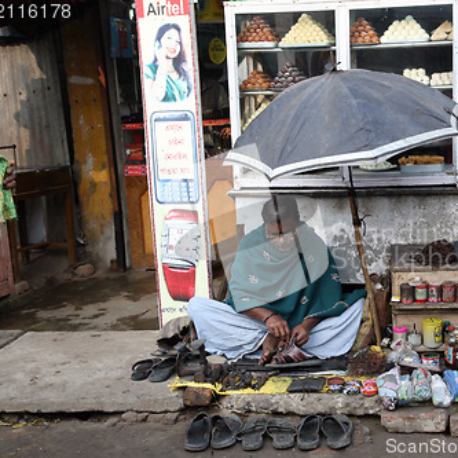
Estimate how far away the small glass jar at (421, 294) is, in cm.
459.0
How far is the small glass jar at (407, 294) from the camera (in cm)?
460.9
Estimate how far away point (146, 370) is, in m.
4.682
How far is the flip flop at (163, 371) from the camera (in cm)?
460.9
